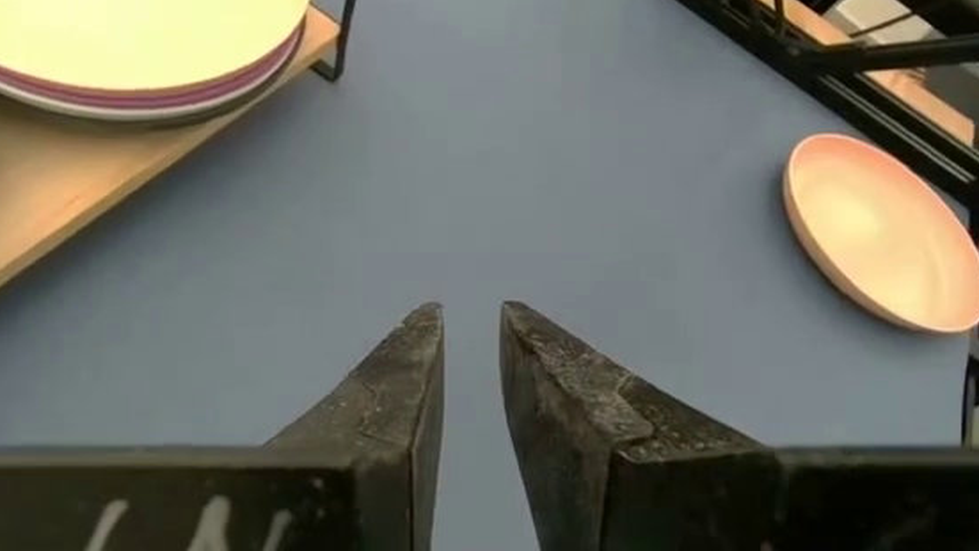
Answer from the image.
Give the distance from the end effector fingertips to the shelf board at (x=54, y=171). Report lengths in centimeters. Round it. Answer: Roughly 26 cm.
